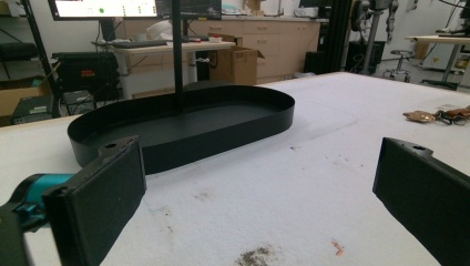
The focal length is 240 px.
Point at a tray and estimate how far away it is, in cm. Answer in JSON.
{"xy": [183, 128], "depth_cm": 33.0}
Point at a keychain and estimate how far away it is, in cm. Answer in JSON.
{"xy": [438, 115], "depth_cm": 37.1}
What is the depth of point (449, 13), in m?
3.213
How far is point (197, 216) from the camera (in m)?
0.180
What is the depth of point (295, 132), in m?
0.323
